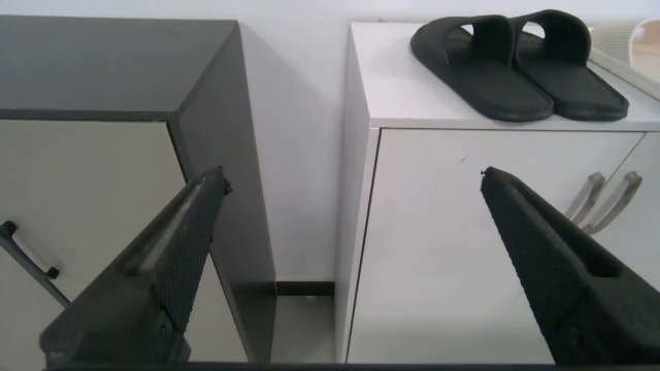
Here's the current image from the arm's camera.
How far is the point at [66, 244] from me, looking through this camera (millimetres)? About 325 millimetres.
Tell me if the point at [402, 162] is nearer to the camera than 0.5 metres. Yes.
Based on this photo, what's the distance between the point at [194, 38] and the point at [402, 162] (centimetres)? I get 24.7 centimetres.
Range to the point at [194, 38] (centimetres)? Approximately 34.0 centimetres.
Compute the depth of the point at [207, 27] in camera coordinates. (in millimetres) It's 362 millimetres away.
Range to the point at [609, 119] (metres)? About 0.241 metres from the camera.
